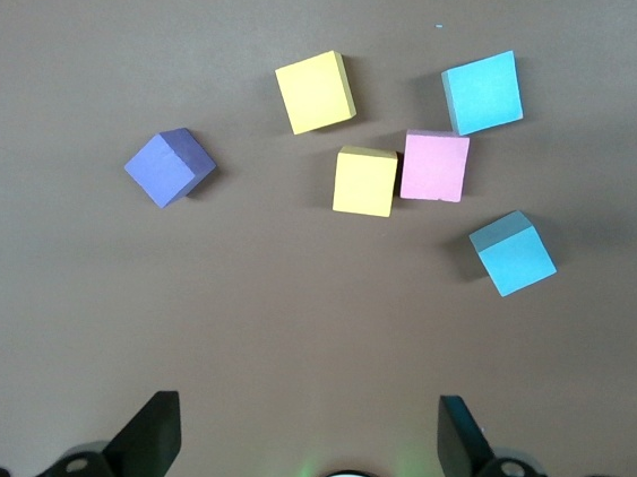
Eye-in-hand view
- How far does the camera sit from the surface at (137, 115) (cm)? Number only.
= 52.6
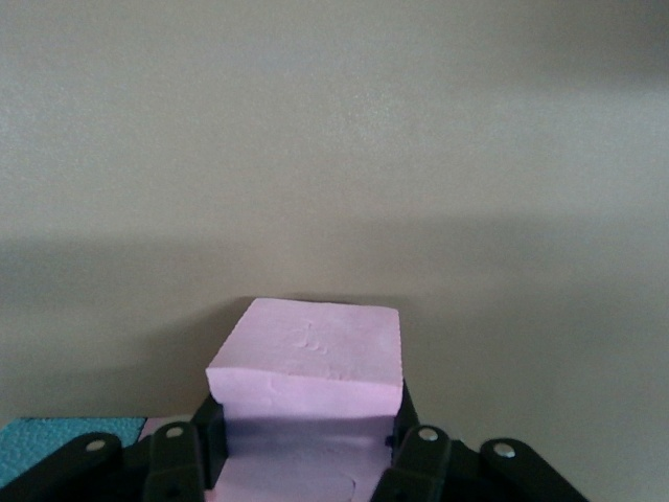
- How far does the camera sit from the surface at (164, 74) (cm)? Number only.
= 17.7
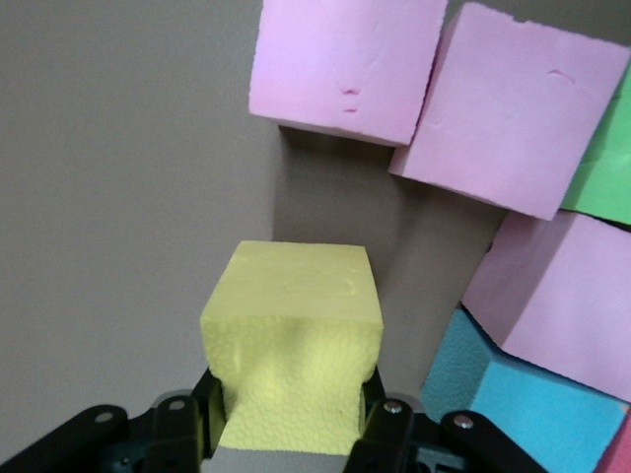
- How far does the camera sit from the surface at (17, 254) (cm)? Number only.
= 22.9
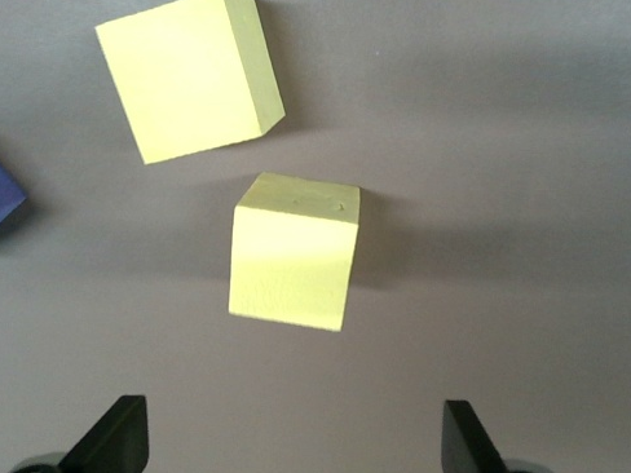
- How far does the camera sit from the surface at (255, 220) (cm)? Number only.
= 24.0
